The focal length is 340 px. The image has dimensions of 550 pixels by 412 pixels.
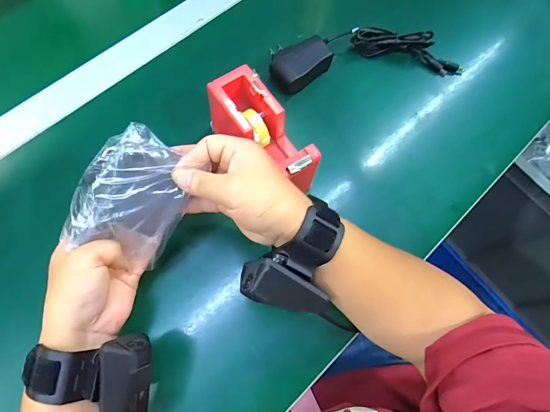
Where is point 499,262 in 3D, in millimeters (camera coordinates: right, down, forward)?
(432, 108, 683)

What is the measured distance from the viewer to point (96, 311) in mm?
242

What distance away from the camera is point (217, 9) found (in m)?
0.460

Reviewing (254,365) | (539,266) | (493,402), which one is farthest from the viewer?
(539,266)

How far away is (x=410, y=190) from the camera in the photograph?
15.55 inches

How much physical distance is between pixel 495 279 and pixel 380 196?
0.468 metres

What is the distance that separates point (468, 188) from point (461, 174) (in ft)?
0.061

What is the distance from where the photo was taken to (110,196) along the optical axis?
0.249 meters

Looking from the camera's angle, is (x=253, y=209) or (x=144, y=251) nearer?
(x=253, y=209)

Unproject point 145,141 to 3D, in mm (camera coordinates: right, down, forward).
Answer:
(-100, -50, 251)

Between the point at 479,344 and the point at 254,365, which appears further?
the point at 254,365

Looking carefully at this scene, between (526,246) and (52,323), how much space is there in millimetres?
698

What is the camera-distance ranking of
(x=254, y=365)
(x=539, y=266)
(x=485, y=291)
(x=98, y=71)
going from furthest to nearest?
1. (x=485, y=291)
2. (x=539, y=266)
3. (x=98, y=71)
4. (x=254, y=365)

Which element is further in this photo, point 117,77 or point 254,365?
point 117,77

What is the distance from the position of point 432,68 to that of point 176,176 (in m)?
0.367

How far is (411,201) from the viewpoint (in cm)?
39.1

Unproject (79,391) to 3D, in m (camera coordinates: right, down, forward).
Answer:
(-0.138, 0.130, 0.228)

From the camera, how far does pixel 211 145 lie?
26.5cm

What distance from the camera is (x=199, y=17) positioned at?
0.450m

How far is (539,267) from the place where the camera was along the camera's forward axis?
60.8cm

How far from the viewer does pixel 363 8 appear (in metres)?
0.591

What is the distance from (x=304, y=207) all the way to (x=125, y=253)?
155 mm

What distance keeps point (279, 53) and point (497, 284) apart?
64.7 centimetres
